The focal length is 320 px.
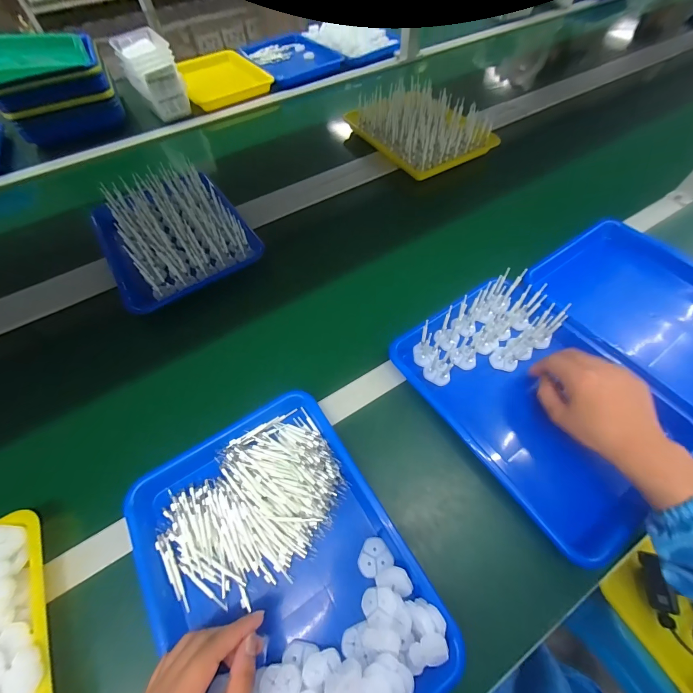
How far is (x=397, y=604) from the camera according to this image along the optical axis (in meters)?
0.315

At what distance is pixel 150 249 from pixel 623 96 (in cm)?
187.3

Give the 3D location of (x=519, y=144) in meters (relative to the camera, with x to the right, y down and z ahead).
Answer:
(0.689, -0.800, 1.268)

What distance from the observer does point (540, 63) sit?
136.5 centimetres

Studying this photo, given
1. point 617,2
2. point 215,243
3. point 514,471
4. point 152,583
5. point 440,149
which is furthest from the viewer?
point 617,2

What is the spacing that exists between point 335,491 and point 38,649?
313mm

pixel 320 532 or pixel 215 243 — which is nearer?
pixel 320 532

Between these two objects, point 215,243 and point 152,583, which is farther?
point 215,243

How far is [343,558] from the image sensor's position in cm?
35.6

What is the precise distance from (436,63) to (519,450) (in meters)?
1.625

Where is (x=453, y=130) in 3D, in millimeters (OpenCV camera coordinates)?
(241, -485, 718)

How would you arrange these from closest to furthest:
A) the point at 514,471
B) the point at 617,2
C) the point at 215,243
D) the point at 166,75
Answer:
1. the point at 514,471
2. the point at 215,243
3. the point at 166,75
4. the point at 617,2

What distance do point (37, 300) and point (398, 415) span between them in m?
0.706

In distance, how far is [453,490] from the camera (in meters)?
0.390

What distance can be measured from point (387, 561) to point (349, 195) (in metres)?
0.741

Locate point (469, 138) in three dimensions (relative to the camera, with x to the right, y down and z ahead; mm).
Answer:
(277, -469, 721)

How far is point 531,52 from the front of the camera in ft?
4.306

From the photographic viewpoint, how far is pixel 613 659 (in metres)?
0.506

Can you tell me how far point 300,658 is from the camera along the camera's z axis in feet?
0.998

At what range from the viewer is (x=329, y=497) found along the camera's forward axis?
14.76 inches

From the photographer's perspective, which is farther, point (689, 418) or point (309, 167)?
point (309, 167)

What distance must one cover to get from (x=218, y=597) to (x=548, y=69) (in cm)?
283.1

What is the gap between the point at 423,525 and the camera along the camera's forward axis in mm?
373
